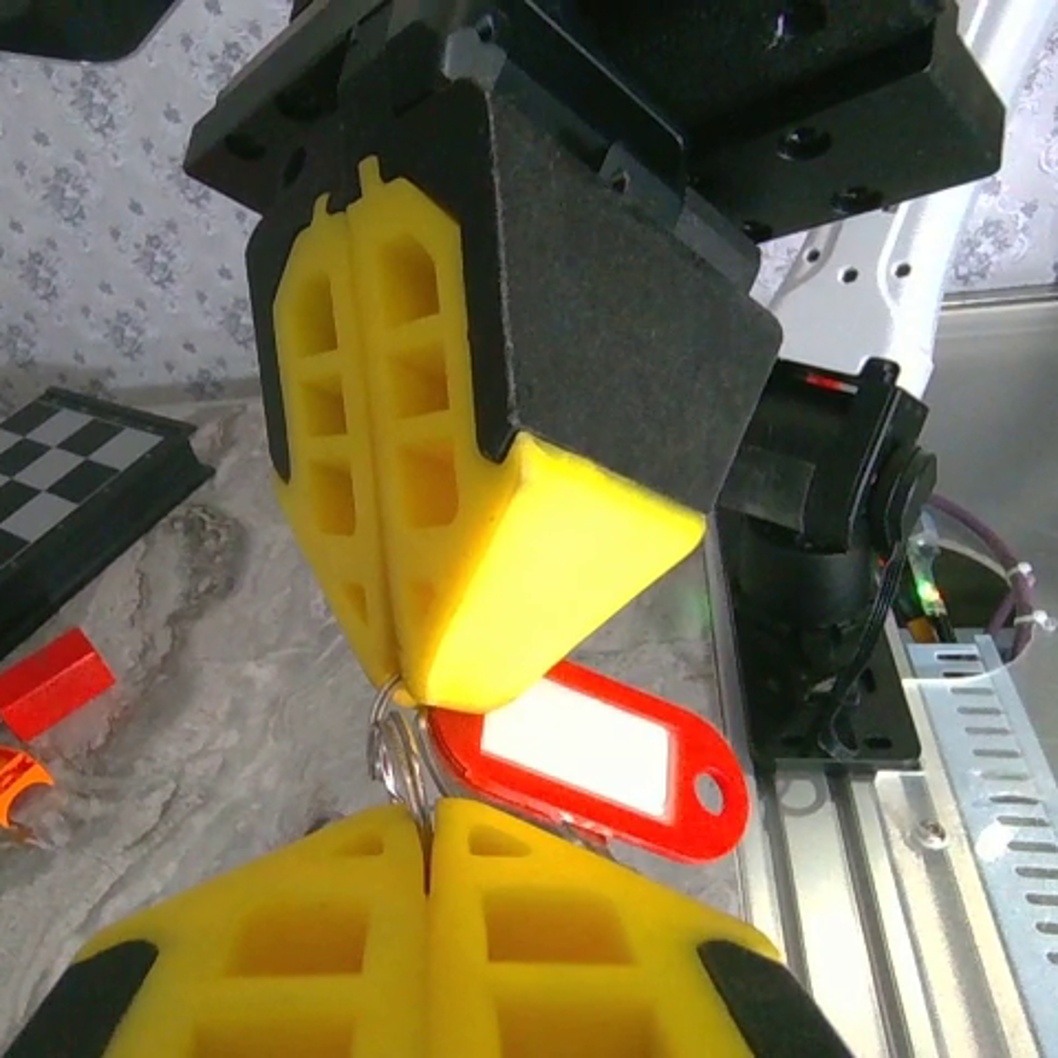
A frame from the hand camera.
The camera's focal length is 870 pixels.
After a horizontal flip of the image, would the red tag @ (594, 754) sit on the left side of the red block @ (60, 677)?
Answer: yes
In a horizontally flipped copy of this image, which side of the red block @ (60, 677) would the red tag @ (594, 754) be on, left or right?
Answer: left
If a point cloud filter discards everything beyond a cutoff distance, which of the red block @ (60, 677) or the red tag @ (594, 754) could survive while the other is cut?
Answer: the red tag
